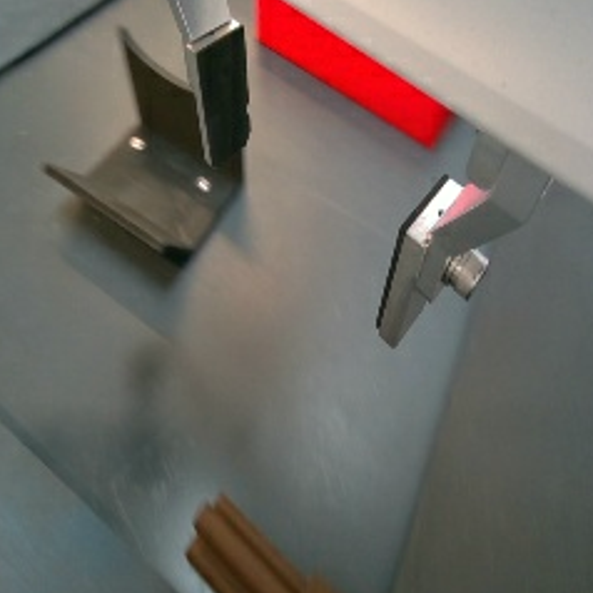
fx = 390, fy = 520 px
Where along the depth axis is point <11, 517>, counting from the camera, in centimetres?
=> Somewhere near 19.2 centimetres.
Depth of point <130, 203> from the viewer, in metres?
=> It's about 0.324 metres away.
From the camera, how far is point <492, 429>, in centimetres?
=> It's 22.8 centimetres away.
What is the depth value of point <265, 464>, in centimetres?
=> Roughly 24.4 centimetres.
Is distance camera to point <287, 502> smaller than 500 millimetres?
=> yes
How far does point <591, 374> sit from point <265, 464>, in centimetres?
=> That's roughly 18.5 centimetres.
